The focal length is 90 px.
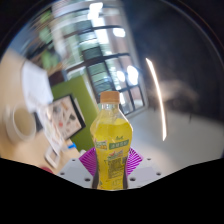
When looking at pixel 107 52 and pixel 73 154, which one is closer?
pixel 73 154

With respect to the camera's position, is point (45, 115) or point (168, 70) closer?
point (45, 115)

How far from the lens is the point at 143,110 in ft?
9.11

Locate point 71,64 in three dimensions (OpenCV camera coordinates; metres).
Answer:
(-1.257, -1.439, 2.172)

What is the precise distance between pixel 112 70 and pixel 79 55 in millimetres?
1192

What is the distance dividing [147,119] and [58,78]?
8.879 feet

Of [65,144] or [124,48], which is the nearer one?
[65,144]

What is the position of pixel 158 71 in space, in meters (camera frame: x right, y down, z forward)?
(1.222, -1.064, 1.910)

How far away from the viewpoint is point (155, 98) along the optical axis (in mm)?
2444

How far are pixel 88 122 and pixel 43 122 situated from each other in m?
0.77

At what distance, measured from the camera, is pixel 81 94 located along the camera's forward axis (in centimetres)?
98.1

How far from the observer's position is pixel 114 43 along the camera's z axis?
2.30 metres

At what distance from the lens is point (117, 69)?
262.2 cm

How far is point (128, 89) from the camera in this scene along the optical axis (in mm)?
2830

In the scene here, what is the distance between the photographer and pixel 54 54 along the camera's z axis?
1.65 m

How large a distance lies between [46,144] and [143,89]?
9.456ft

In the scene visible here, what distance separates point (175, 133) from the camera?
4.055ft
